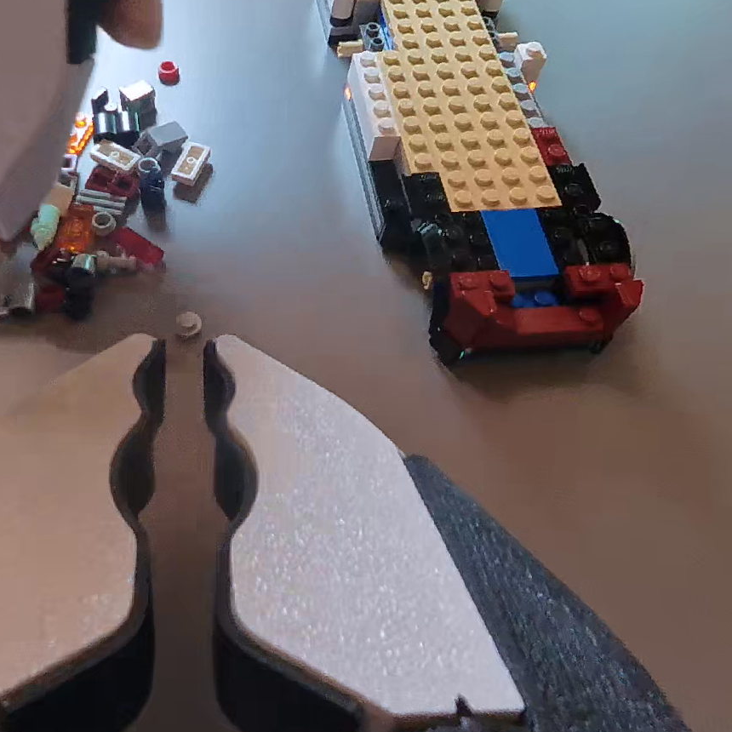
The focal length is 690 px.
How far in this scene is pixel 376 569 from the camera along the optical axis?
0.264 feet

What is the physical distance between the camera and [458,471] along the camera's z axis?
19.2cm

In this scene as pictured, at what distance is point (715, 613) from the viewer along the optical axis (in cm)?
18.8

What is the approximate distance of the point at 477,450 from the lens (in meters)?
0.197

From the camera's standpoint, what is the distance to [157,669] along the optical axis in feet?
0.486

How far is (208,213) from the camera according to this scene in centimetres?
22.0

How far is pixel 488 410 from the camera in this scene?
0.670 ft

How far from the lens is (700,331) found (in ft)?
0.767
